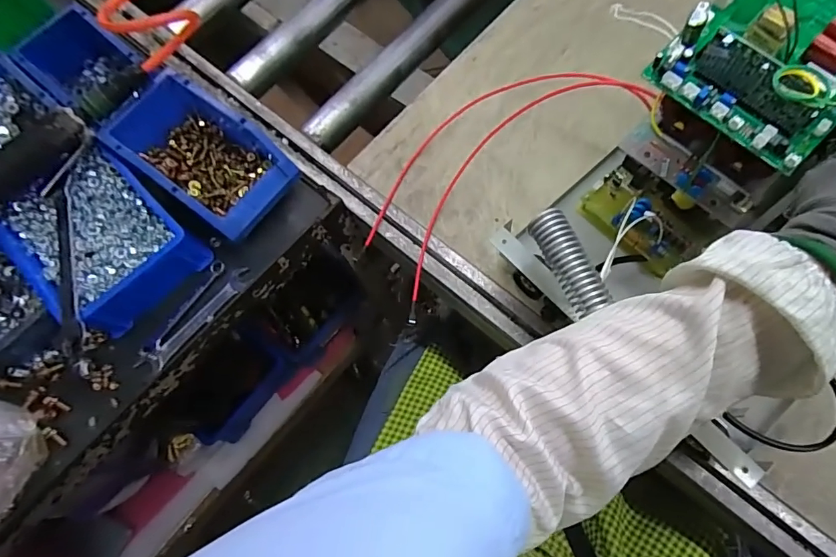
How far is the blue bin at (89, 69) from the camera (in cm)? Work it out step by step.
Edge pixels: (42, 26), (125, 103)
Real size ≈ 13.7 cm
Apparent size = √((125 − 42)² + (103 − 26)²) = 113 px
Focal length ≈ 450 px
Depth = focal length × real size ÷ apparent size = 450 × 13.7 ÷ 113 = 54.6 cm
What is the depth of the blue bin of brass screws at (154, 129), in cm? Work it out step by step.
Edge pixels: (134, 101), (274, 206)
Real size ≈ 20.4 cm
Apparent size = √((274 − 134)² + (206 − 101)²) = 175 px
Depth = focal length × real size ÷ apparent size = 450 × 20.4 ÷ 175 = 52.5 cm
